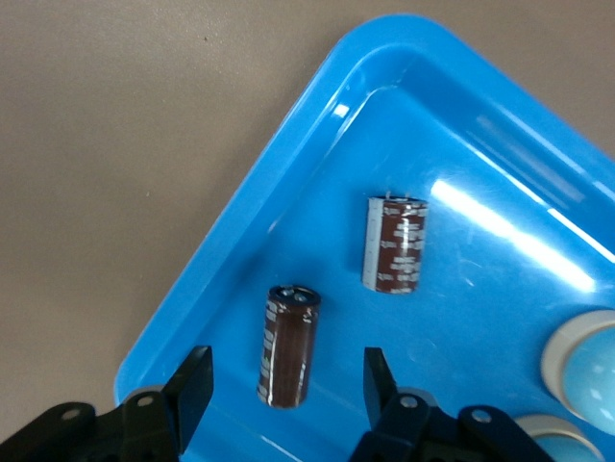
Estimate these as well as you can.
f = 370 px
Input: For a 1.4 centimetres opening, is the dark brown cylindrical capacitor @ (293,305) narrow enough?
[A] Yes [B] No
Output: [B]
Input: Where along the depth axis is the dark brown cylindrical capacitor @ (293,305), counting from the camera?
[A] 7 centimetres [B] 31 centimetres [C] 12 centimetres [D] 19 centimetres
Output: [D]
Input: How long is the dark brown cylindrical capacitor @ (293,305) physically?
[A] 10 centimetres [B] 7 centimetres
Output: [B]
